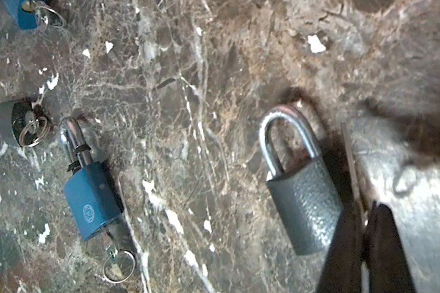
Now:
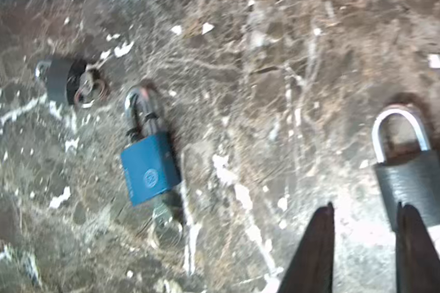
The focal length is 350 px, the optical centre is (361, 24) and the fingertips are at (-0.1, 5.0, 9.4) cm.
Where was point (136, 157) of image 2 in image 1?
[74, 192]
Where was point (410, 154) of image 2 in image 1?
[304, 162]
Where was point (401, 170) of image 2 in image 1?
[291, 185]
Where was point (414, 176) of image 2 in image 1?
[304, 191]
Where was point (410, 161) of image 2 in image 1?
[297, 174]
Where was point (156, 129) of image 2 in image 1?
[89, 160]
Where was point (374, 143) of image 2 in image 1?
[265, 154]
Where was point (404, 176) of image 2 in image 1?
[295, 191]
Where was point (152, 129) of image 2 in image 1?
[84, 162]
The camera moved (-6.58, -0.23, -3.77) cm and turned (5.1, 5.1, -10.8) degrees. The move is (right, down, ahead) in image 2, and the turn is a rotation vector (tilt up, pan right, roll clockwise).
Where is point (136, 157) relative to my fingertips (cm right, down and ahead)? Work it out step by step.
Same point in image 1: (74, 192)
Lens distortion: small
Corrected for the turn = (74, 192) rotated by (-5.1, -5.1, 10.8) degrees = (-31, 180)
Parallax in x = -31 - 136 = -167 px
Pixels from centre = -31 - 361 = -392 px
Depth = (focal length · move right - pixels from centre · move ahead) / parallax = (350 · (-6.58) - (-392) · (-3.77)) / (-167) = (-2303 - 1477.84) / (-167) = -3780.84 / (-167) = 22.6 cm
Right of the camera ≈ -14.6 cm
Down from the camera ≈ 8.0 cm
From the fingertips = (right, down, depth) - fingertips = (-14.6, 8.0, 22.6) - (-0.1, 5.0, 9.4) = (-14.5, 3.0, 13.2) cm
Between the fingers? no
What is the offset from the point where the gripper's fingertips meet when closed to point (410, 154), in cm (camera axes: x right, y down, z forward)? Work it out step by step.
Same point in image 1: (304, 162)
Lens distortion: small
Corrected for the turn = (304, 162) rotated by (-5.1, -5.1, 10.8) degrees = (239, 186)
Parallax in x = 239 - 410 = -171 px
Pixels from centre = 239 - 361 = -122 px
Depth = (focal length · move right - pixels from centre · move ahead) / parallax = (350 · (-6.58) - (-122) · (-3.77)) / (-171) = (-2303 - 459.94) / (-171) = -2762.94 / (-171) = 16.2 cm
Right of the camera ≈ 2.2 cm
Down from the camera ≈ 5.6 cm
From the fingertips = (right, down, depth) - fingertips = (2.2, 5.6, 16.2) - (-0.1, 5.0, 9.4) = (2.3, 0.6, 6.8) cm
Between the fingers? no
